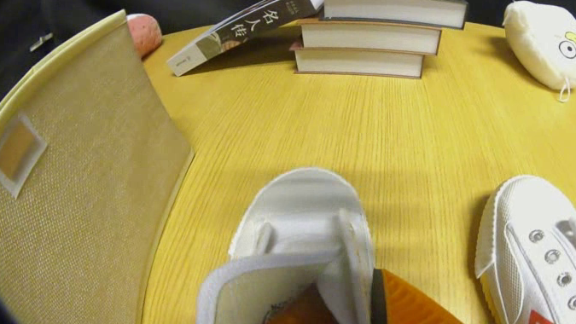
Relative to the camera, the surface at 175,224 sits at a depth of 23.4 cm.
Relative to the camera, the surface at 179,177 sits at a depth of 25.6 cm.
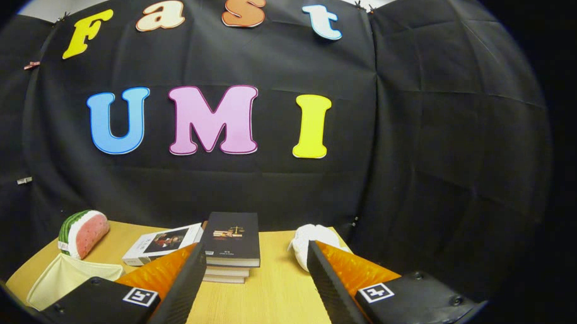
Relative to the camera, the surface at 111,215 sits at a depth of 64.9 cm.
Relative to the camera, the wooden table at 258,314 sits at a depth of 34.9 cm.
